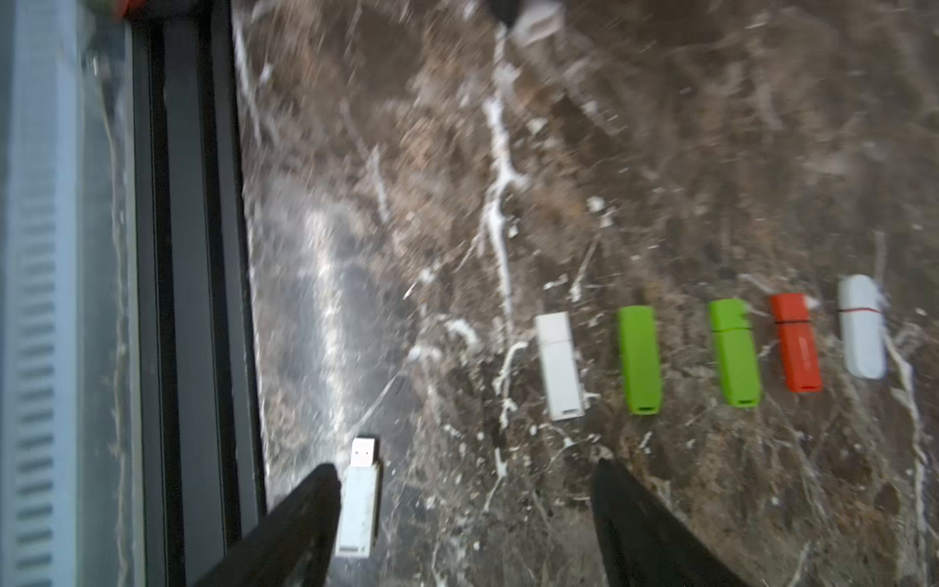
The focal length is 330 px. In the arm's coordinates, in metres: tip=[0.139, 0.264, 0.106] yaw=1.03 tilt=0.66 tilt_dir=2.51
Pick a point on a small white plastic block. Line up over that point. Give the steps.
Small white plastic block: pixel (859, 294)
Spot straight below the gripper: (458, 419)
Gap right in the image ≈ 0.248 m
Gap up in the image ≈ 0.072 m
Image right, in the arm's axes = (cos(yaw), sin(yaw)) = (cos(1.03), sin(1.03)) = (0.515, 0.857)
Image up, in the arm's axes = (-sin(yaw), cos(yaw)) = (-0.857, 0.515)
Move = gap right · image right + gap up · image up = 0.248 · (0.515, 0.857) + 0.072 · (-0.857, 0.515) = (0.066, 0.250) m
New position = tip + move = (0.139, 0.264) + (0.066, 0.250) = (0.205, 0.514) m
Distance to move = √(0.066² + 0.250²) = 0.259 m
Already lined up (within 0.02 m)? 0.259 ≥ 0.02, so no
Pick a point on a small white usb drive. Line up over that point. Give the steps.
Small white usb drive: pixel (360, 485)
Spot straight below the gripper: (458, 419)
Gap right in the image ≈ -0.053 m
Gap up in the image ≈ -0.031 m
Image right, in the arm's axes = (cos(yaw), sin(yaw)) = (cos(1.03), sin(1.03)) = (0.515, 0.857)
Image up, in the arm's axes = (-sin(yaw), cos(yaw)) = (-0.857, 0.515)
Move = gap right · image right + gap up · image up = -0.053 · (0.515, 0.857) + (-0.031) · (-0.857, 0.515) = (-0.001, -0.061) m
New position = tip + move = (0.139, 0.264) + (-0.001, -0.061) = (0.138, 0.203) m
Distance to move = √((-0.001)² + (-0.061)²) = 0.061 m
Already lined up (within 0.02 m)? 0.061 ≥ 0.02, so no
